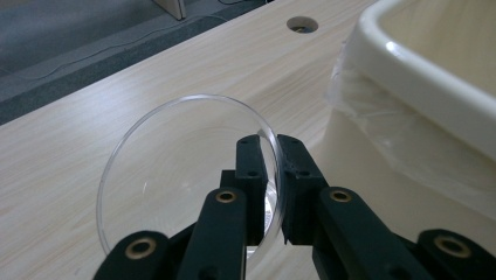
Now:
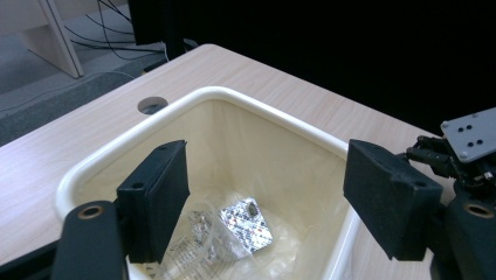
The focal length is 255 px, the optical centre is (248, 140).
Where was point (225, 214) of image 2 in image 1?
hidden
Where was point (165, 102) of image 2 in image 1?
[314, 23]
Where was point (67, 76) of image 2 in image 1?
[172, 17]
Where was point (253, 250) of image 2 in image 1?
hidden
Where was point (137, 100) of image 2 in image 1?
[284, 19]
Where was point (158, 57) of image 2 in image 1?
[255, 4]
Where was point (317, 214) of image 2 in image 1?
out of view
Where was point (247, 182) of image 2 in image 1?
hidden
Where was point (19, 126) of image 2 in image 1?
[134, 60]
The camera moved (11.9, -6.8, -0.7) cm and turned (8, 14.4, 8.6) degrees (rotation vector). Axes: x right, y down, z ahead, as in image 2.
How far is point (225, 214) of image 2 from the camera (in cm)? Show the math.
Same point in image 1: hidden, so can't triangulate
Depth ≈ 28.8 cm
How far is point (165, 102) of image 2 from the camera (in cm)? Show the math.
Same point in image 1: (314, 23)
Lens distortion: small
With the camera's turn undone = (314, 23) rotated by (-8, -14.4, -8.6) degrees = (233, 63)
Shift in x = 233 - 165 = 68 px
Pixels from centre = 233 - 248 = -15 px
Depth = (focal length × move right - pixels from centre × move ahead) / shift = (255 × 11.9 - (-15) × (-0.7)) / 68 = (3034.5 - 10.5) / 68 = 3024 / 68 = 44.5 cm
